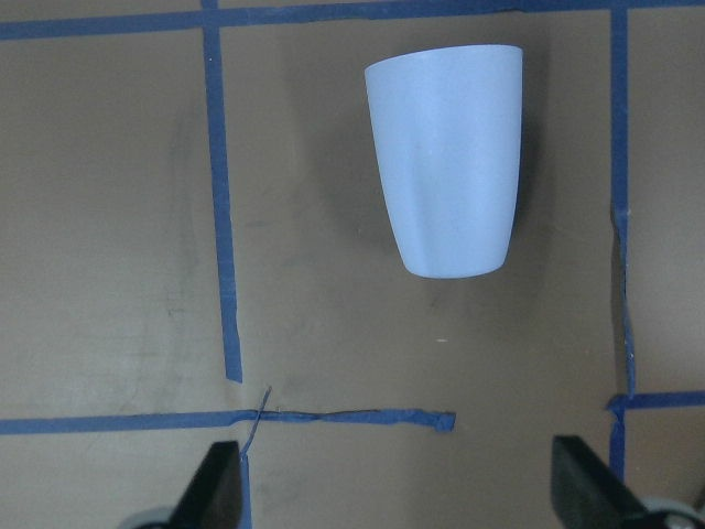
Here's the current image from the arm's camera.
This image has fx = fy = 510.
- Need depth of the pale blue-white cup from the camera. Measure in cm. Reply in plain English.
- In camera coordinates, the pale blue-white cup has a depth of 23.0 cm.
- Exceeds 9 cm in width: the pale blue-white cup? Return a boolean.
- False
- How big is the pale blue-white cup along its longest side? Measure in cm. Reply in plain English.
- The actual length of the pale blue-white cup is close to 10.5 cm.
